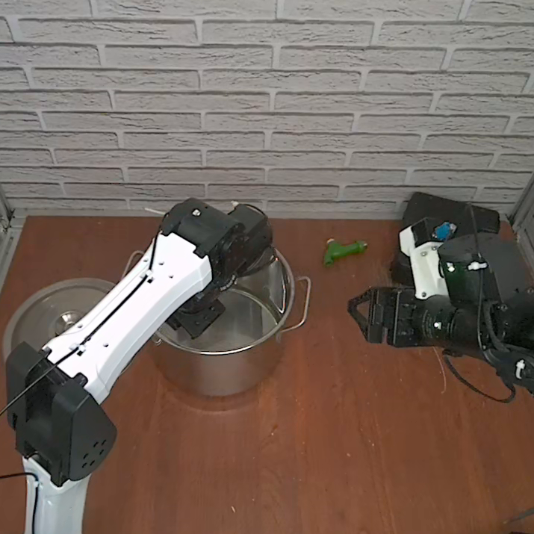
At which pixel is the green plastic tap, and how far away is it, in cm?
(334, 250), 115.5 cm
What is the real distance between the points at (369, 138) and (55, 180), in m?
0.68
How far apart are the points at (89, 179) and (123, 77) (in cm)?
26.6
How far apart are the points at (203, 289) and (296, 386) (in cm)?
46.3
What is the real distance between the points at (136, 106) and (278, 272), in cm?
44.5
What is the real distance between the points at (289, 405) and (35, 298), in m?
0.54
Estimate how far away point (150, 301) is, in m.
0.53
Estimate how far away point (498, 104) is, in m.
1.05
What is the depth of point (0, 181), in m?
1.20
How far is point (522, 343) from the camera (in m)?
0.46
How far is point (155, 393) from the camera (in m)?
0.96
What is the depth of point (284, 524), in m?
0.82
